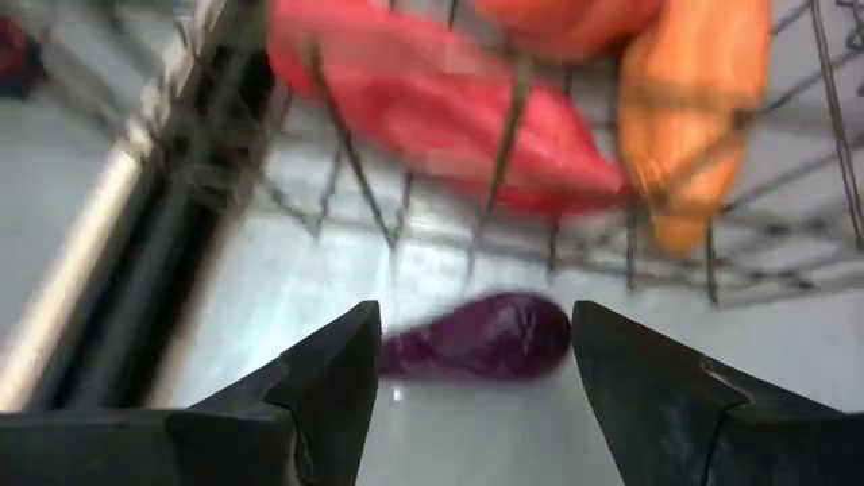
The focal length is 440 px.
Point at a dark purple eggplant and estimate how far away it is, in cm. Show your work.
Location: (500, 339)
Edges: (475, 300), (475, 378)
Size in the image = 378 - 300 = 78 px
True size ≈ 2.0 cm
Depth = focal length * true size / size in the image = 440 * 2.0 / 78 = 11.3 cm
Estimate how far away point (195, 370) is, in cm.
12.3
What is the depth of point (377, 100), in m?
0.13
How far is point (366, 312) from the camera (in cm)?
9.8
